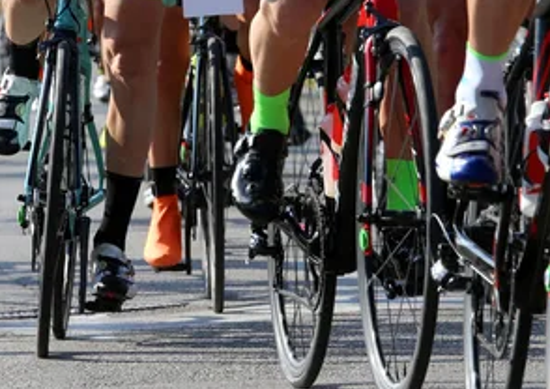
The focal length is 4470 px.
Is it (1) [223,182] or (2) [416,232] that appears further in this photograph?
(1) [223,182]

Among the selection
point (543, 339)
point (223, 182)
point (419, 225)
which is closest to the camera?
point (419, 225)

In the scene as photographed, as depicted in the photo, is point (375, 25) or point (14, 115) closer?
point (375, 25)

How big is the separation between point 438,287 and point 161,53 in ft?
22.1

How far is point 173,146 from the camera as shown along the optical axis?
17.4 metres

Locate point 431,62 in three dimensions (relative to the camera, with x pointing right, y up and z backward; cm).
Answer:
(42, 35, -1190)

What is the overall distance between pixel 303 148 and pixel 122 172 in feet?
4.96

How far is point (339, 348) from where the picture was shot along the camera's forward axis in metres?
13.6

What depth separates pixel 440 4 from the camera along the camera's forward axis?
14055 mm

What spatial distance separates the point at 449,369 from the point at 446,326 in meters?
1.76

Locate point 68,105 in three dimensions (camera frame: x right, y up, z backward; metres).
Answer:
(-0.63, 0.27, -13.57)

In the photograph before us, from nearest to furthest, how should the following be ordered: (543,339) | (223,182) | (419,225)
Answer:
(419,225) < (543,339) < (223,182)

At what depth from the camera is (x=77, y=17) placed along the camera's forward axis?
13840mm

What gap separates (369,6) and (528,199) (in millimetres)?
1940

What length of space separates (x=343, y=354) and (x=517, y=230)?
3.52 meters

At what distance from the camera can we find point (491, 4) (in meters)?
10.3

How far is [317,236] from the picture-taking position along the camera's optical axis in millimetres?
12189

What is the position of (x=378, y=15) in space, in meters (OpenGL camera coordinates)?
(0.27, 0.46, -11.46)

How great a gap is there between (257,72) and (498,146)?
2520 mm

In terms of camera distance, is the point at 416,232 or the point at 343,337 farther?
the point at 343,337

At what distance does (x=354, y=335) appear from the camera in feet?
46.3

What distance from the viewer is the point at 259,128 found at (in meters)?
12.5

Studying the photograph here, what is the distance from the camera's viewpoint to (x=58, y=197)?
530 inches
